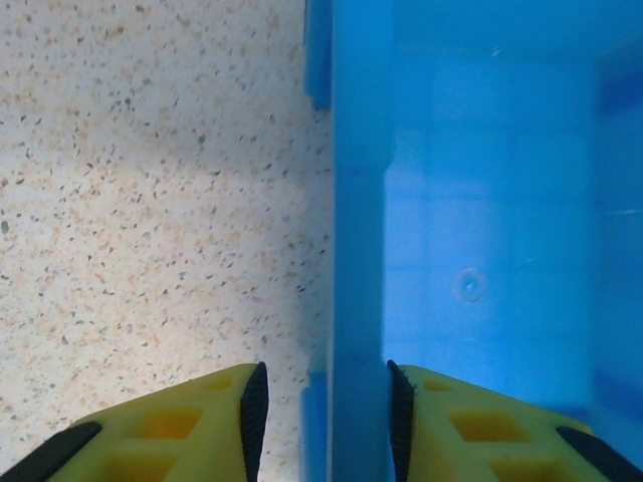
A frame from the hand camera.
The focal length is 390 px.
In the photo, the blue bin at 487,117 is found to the right of the gripper.
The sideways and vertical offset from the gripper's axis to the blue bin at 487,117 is 0.07m right and 0.04m up.
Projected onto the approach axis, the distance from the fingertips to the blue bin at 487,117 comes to 0.12m.
